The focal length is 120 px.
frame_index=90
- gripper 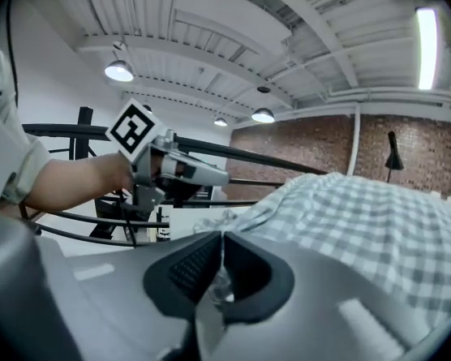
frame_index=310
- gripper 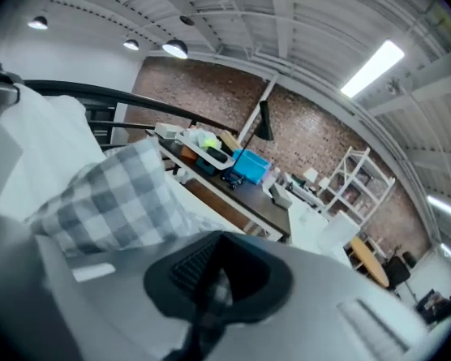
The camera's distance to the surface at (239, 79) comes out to 8 ft.
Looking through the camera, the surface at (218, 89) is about 9 ft away.
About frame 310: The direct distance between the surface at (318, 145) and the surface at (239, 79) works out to 8 ft.
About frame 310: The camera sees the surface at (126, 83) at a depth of 11 ft.
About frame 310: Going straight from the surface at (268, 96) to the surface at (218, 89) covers 4 ft.
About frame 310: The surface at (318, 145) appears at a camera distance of 7 ft.
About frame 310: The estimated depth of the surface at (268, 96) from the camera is 7 ft.
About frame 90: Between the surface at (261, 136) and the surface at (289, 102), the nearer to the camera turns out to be the surface at (289, 102).
